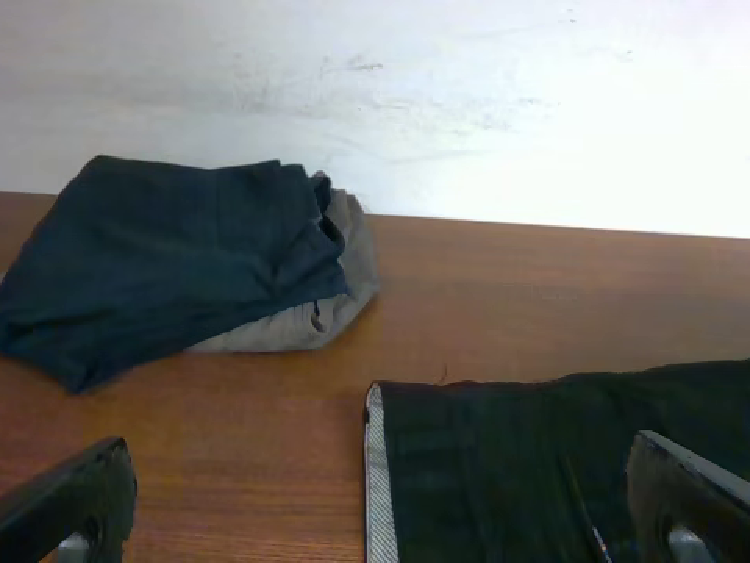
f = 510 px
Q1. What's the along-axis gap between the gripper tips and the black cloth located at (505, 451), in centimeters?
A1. Still 15.8 cm.

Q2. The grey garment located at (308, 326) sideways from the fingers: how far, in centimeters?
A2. Just about 5.5 cm to the left.

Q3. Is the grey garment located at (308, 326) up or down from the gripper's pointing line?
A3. In the gripper's frame, the vertical direction toward the grey garment located at (308, 326) is down.

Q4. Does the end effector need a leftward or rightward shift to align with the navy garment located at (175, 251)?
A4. Hmm, left.

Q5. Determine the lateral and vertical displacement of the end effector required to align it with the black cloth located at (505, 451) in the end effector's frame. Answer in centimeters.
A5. The sideways and vertical offset from the gripper's axis to the black cloth located at (505, 451) is 7.3 cm to the right and 15.2 cm down.

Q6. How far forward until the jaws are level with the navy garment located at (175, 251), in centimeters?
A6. Roughly 29.7 cm ahead of the tips.

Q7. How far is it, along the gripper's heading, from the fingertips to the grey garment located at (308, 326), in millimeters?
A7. 247 mm more.

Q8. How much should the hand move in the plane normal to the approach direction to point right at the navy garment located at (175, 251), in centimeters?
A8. You'd move 16.4 cm to the left and 8.0 cm down.

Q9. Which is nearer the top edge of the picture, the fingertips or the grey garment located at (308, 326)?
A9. The grey garment located at (308, 326) is nearer the top of the picture than the fingertips.

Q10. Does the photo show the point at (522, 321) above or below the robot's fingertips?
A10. The point at (522, 321) appears above the robot's fingertips in the photo.

